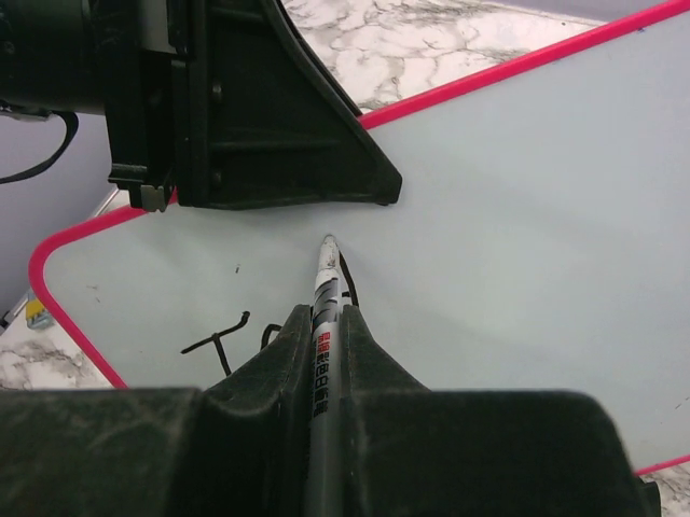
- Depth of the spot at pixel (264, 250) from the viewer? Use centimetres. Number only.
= 19.1
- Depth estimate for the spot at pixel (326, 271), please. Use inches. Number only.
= 6.3
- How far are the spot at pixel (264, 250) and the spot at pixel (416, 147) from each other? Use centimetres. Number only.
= 8.0
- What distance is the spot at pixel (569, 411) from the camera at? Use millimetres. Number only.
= 36
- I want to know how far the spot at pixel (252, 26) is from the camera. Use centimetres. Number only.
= 12.5
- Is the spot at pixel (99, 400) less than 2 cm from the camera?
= Nope.
